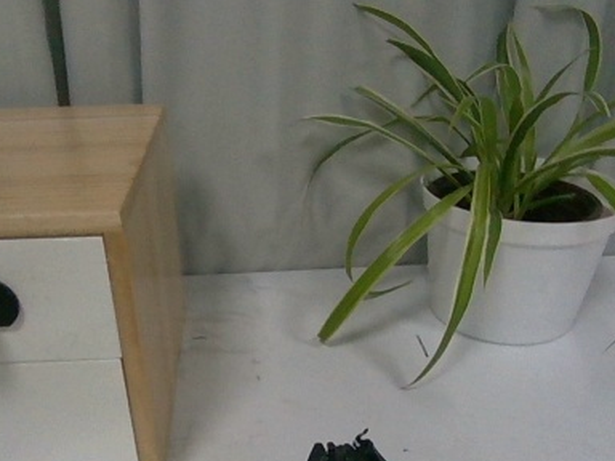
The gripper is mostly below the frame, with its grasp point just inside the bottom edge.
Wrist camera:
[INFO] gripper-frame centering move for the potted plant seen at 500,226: 0.18 metres right, 0.12 metres down.
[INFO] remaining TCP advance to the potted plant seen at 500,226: 0.39 metres.
